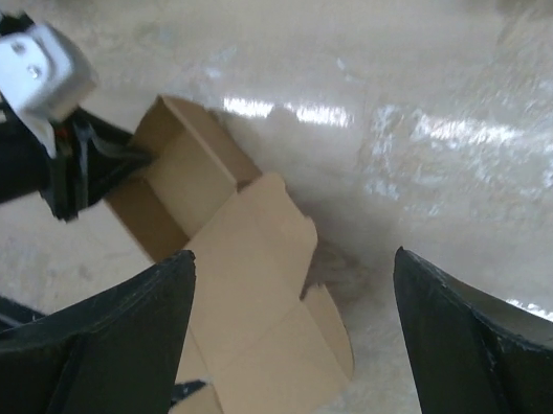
quick q: pixel [490, 328] under 1.7 in from the cam? Yes or no?
No
Tell me the distance between the camera and pixel [202, 179]. Use inches.
16.1
Need depth of pixel [370, 376] from the camera. Use inches.
13.7
Tell me the distance between the camera and pixel [96, 272]. Use inches.
19.1
